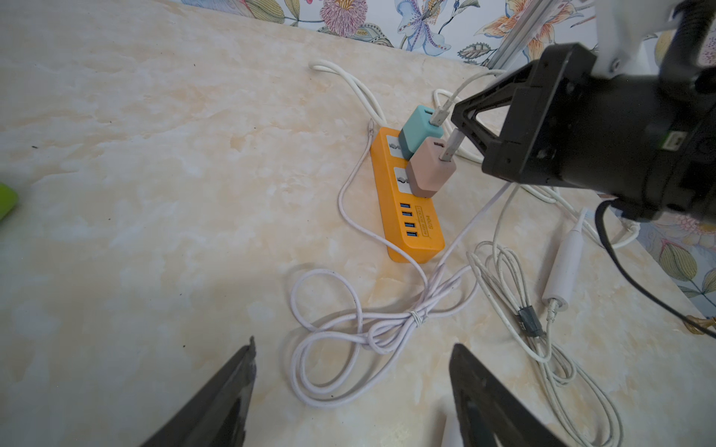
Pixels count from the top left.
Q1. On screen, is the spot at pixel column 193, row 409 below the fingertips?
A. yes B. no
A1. A

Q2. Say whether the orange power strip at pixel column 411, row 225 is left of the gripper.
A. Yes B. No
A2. B

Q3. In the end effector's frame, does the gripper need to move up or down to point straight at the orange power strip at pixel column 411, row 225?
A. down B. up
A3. A

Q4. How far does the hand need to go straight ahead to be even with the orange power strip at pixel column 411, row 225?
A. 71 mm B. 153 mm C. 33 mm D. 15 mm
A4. B

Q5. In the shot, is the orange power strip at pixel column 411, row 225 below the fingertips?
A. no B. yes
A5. A

